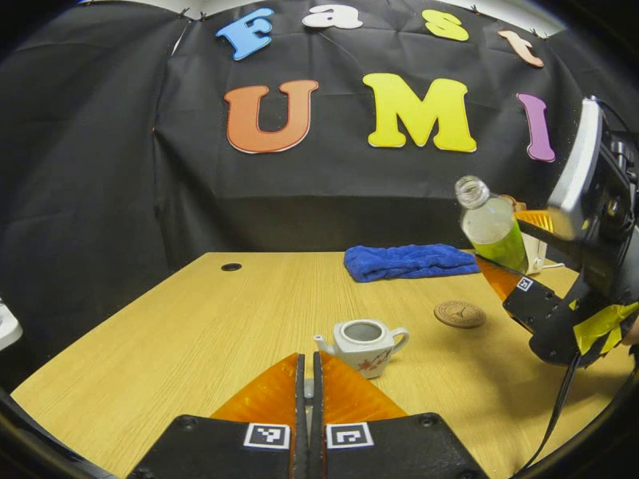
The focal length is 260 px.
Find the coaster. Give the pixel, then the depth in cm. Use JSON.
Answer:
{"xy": [459, 314], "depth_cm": 34.3}

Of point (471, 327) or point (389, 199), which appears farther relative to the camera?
point (389, 199)

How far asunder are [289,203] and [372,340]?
0.558 metres

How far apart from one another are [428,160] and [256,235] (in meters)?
0.573

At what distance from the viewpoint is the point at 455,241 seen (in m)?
0.707

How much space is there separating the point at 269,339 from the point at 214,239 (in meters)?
0.552

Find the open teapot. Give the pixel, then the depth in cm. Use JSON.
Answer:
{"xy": [362, 345], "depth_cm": 22.0}

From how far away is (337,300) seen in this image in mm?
435

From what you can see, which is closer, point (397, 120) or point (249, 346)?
point (249, 346)

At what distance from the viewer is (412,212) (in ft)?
2.286

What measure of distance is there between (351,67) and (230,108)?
420 mm

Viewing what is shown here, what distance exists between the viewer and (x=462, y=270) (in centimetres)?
51.5

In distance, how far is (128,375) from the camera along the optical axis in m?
0.197

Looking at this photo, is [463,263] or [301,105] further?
[301,105]

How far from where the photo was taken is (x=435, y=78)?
0.606 meters

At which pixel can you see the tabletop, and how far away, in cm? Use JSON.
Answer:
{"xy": [211, 311], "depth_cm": 38.8}

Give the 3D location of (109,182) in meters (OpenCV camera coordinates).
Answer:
(-0.614, -0.203, 0.548)

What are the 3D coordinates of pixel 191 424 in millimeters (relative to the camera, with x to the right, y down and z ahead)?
(-43, 72, 56)

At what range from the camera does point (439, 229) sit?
702 mm

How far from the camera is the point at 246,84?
672mm
